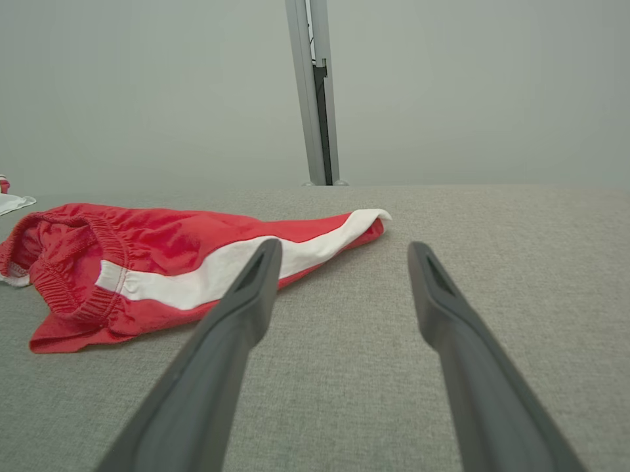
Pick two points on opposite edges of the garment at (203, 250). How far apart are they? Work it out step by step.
Real size ≈ 27.7 cm
Edge pixels: (34, 285), (387, 213)
Size in the image = sqrt((387 - 34)^2 + (285 - 213)^2) = 360 px
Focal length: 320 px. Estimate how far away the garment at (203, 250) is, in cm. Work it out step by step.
Depth = focal length * real size / size in the image = 320 * 27.7 / 360 = 24.6 cm
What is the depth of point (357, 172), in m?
0.748
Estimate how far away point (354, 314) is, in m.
0.228
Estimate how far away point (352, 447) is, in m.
0.159
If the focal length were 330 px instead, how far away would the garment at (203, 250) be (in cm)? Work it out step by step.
Depth = focal length * real size / size in the image = 330 * 27.7 / 360 = 25.4 cm
